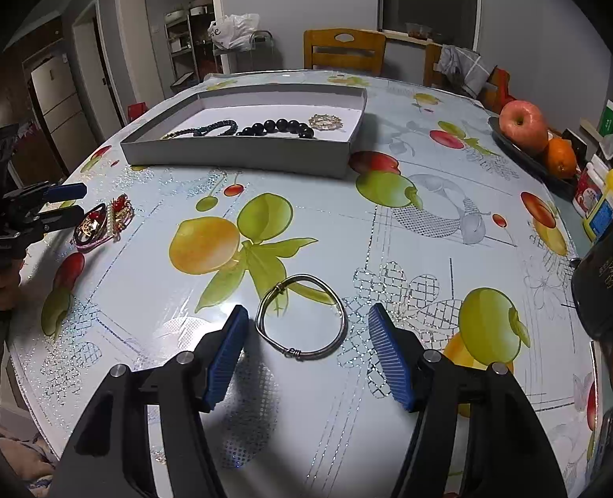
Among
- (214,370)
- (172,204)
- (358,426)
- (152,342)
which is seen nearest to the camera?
(214,370)

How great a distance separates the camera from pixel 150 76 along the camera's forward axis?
1560 mm

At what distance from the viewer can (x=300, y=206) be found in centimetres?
18.3

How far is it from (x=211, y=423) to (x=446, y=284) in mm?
157

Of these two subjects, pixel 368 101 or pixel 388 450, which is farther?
pixel 368 101

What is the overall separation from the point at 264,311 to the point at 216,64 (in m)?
2.867

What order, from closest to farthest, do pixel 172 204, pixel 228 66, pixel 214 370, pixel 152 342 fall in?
pixel 214 370 < pixel 152 342 < pixel 172 204 < pixel 228 66

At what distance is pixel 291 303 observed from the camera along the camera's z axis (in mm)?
133

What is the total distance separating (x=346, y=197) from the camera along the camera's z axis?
0.189 metres

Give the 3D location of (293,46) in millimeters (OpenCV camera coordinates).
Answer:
(-71, -1134, 1009)

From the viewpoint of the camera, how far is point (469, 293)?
0.425 ft

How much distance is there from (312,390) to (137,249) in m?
0.166

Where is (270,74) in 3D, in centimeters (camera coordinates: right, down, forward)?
(-9.5, -46.6, 52.5)

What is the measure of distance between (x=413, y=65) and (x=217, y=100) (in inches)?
43.96

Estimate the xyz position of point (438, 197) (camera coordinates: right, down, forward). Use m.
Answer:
(0.117, -0.046, 0.189)

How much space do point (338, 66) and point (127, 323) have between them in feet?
4.271

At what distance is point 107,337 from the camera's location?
0.376 feet

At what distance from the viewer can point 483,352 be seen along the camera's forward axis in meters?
0.105

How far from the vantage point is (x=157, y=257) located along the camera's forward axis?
15.7 cm

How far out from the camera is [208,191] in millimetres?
202

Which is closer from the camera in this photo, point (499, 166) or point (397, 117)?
point (499, 166)

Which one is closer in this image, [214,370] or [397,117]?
[214,370]

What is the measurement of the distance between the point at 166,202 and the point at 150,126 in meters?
0.191
